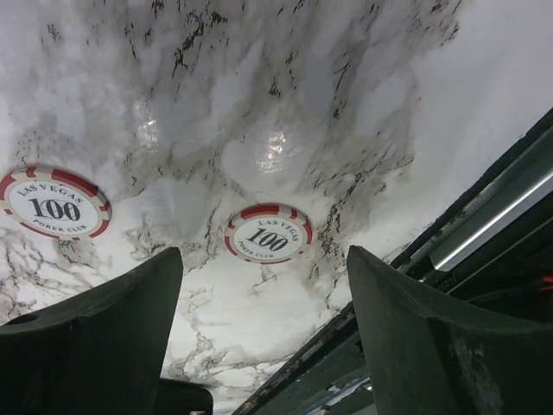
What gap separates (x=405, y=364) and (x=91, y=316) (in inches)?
2.98

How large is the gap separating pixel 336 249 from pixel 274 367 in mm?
176

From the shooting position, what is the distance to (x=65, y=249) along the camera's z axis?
159mm

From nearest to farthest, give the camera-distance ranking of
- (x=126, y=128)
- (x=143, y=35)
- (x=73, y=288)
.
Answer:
(x=143, y=35) → (x=126, y=128) → (x=73, y=288)

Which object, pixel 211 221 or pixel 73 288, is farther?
pixel 73 288

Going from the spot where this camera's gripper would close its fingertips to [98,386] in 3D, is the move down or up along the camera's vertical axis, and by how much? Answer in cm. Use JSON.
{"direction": "down", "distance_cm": 2.2}

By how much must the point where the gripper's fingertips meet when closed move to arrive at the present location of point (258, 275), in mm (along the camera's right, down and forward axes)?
(-5, 16, 35)

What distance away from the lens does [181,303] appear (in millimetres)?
203

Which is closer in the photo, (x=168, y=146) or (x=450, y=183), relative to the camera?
(x=168, y=146)

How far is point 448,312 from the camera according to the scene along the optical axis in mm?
75

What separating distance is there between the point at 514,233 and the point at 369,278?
0.098m

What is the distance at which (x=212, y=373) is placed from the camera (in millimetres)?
301

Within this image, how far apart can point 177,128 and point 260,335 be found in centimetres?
17.5

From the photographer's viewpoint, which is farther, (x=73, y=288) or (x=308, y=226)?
(x=73, y=288)

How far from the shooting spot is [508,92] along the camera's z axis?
110 mm

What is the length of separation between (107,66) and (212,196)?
59 millimetres

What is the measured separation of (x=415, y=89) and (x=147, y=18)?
8.2 centimetres

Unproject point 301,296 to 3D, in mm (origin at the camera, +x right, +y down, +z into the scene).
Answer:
(14, 52, 204)

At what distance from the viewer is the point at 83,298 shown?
0.293 ft

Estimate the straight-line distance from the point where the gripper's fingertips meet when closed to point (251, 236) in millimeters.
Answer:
13

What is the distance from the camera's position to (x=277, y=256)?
0.171m

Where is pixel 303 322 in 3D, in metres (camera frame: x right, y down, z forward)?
(0.017, 0.077, 0.231)

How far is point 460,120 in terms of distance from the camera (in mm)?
117

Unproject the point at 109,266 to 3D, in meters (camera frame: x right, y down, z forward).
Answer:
(-0.086, 0.029, 0.171)

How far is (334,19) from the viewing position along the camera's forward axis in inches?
3.60

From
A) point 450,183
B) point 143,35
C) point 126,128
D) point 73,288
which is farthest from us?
point 73,288

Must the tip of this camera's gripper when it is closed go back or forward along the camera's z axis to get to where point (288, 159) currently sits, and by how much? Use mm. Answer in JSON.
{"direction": "back", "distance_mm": 23}
